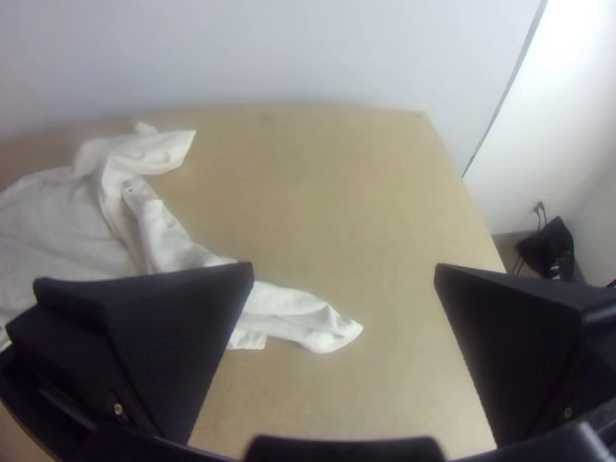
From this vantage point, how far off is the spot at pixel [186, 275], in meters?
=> 0.078 m
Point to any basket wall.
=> I can't see the basket wall here.
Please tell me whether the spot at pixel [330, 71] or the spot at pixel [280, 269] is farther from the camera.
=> the spot at pixel [330, 71]
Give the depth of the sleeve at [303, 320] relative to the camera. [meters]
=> 0.280 m
